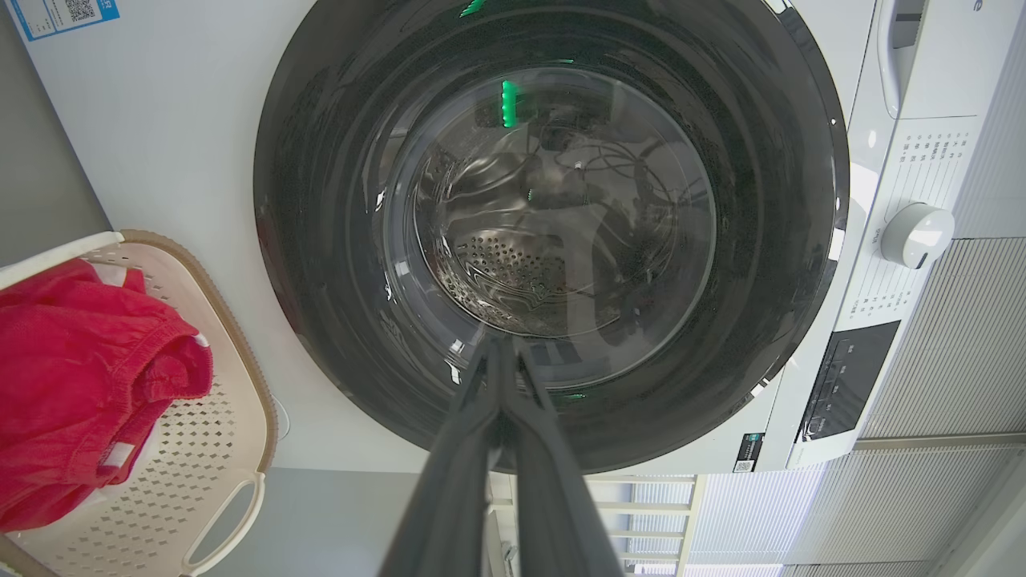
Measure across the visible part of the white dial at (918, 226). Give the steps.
True size ≈ 5.5 cm
Edges: (905, 266), (927, 204)
Size in the image = √((927 − 905)² + (266 − 204)²) = 66 px
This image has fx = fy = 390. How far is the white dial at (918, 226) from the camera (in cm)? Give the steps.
Depth = focal length × true size ÷ size in the image = 390 × 5.5 ÷ 66 = 32.5 cm
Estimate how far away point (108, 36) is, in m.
0.281
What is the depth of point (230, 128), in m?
0.305
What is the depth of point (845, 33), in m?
0.269
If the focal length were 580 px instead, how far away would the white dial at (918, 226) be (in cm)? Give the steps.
Depth = focal length × true size ÷ size in the image = 580 × 5.5 ÷ 66 = 48.3 cm
